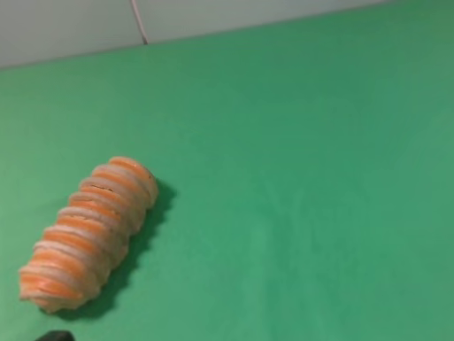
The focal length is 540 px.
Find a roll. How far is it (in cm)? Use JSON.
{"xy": [86, 236], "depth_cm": 41.8}
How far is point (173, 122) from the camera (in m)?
0.564
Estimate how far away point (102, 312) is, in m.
0.426
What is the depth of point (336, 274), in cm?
42.5
